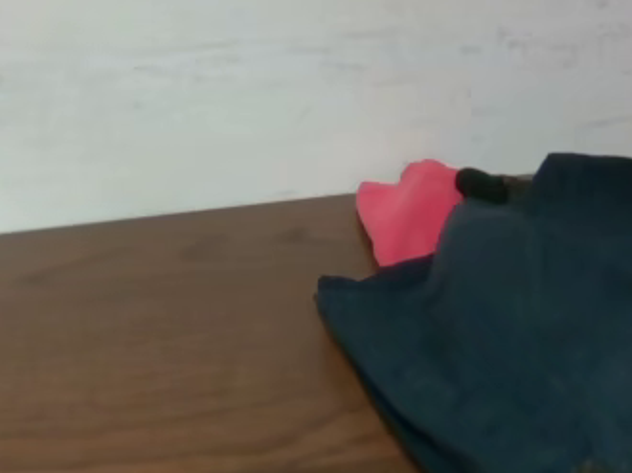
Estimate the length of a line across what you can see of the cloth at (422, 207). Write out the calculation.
True span ~ 7.7 cm
Endpoints: (365, 227), (461, 195)
Apparent span = sqrt((461 - 365)**2 + (227 - 195)**2) = 101 px
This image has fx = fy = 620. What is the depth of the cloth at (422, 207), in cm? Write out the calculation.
Distance = focal length * true span / apparent span = 620 * 7.7 / 101 = 47.3 cm
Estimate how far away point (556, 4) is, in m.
0.551
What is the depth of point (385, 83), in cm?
56.9
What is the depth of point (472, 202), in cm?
43.5
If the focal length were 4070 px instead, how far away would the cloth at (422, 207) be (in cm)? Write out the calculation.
Distance = focal length * true span / apparent span = 4070 * 7.7 / 101 = 310.3 cm
